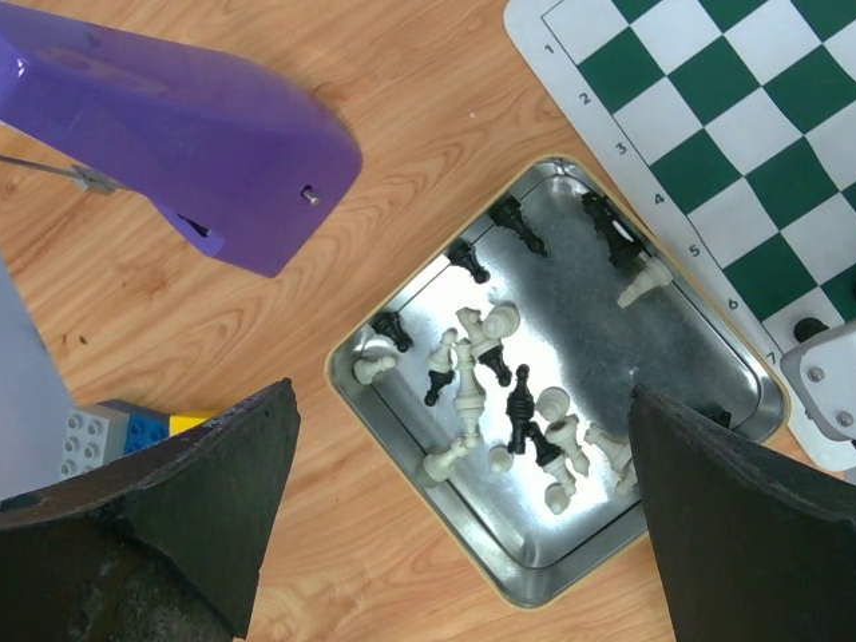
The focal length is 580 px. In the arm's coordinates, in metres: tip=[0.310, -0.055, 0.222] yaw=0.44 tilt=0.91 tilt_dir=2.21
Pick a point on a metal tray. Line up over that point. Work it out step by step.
Metal tray: at (593, 347)
Spot straight below the gripper: (548, 355)
Offset right in the image ≈ 0.027 m
Offset up in the image ≈ 0.005 m
Image right, in the arm's axes = (cos(yaw), sin(yaw)) = (cos(0.44), sin(0.44)) = (0.905, 0.426)
Image up, in the arm's axes = (-sin(yaw), cos(yaw)) = (-0.426, 0.905)
Move = offset right · image right + offset up · image up = 0.027 · (0.905, 0.426) + 0.005 · (-0.426, 0.905) = (0.022, 0.016) m
Target = tip + move = (0.310, -0.055) + (0.022, 0.016) = (0.332, -0.039) m
Distance to move = √(0.022² + 0.016²) = 0.027 m
Lined up to begin with (within 0.02 m)? 0.027 ≥ 0.02, so no
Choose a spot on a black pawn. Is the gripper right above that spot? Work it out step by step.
Black pawn: at (388, 333)
Spot straight below the gripper: (548, 355)
Offset right in the image ≈ -0.096 m
Offset up in the image ≈ 0.012 m
Image right, in the arm's axes = (cos(yaw), sin(yaw)) = (cos(0.44), sin(0.44)) = (0.905, 0.426)
Image up, in the arm's axes = (-sin(yaw), cos(yaw)) = (-0.426, 0.905)
Move = offset right · image right + offset up · image up = -0.096 · (0.905, 0.426) + 0.012 · (-0.426, 0.905) = (-0.092, -0.030) m
Target = tip + move = (0.310, -0.055) + (-0.092, -0.030) = (0.218, -0.085) m
Distance to move = √((-0.092)² + (-0.030)²) = 0.097 m
Lined up (within 0.02 m)? 0.097 ≥ 0.02, so no
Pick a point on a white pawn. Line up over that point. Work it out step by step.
White pawn: at (656, 277)
Spot straight below the gripper: (548, 355)
Offset right in the image ≈ 0.061 m
Offset up in the image ≈ 0.045 m
Image right, in the arm's axes = (cos(yaw), sin(yaw)) = (cos(0.44), sin(0.44)) = (0.905, 0.426)
Image up, in the arm's axes = (-sin(yaw), cos(yaw)) = (-0.426, 0.905)
Move = offset right · image right + offset up · image up = 0.061 · (0.905, 0.426) + 0.045 · (-0.426, 0.905) = (0.036, 0.067) m
Target = tip + move = (0.310, -0.055) + (0.036, 0.067) = (0.346, 0.012) m
Distance to move = √(0.036² + 0.067²) = 0.076 m
Lined up to begin with (within 0.02 m)? 0.076 ≥ 0.02, so no
